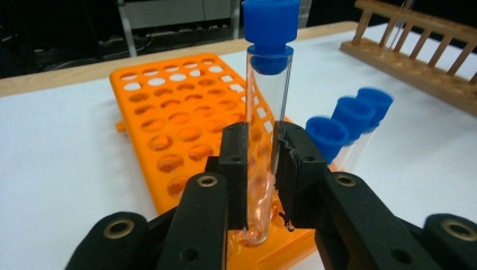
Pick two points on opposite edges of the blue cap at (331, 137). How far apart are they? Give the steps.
Physical span ≈ 1.5 cm
Edge pixels: (317, 117), (339, 149)
Apparent span = sqrt((339 - 317)^2 + (149 - 117)^2) = 39 px
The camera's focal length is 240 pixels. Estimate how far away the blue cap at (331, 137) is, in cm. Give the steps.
Depth = focal length * physical span / apparent span = 240 * 1.5 / 39 = 9.2 cm
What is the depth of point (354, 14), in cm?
125.8
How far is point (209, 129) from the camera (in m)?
0.196
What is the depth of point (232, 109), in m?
0.218
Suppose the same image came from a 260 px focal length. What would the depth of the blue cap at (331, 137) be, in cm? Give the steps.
Depth = focal length * physical span / apparent span = 260 * 1.5 / 39 = 10.0 cm
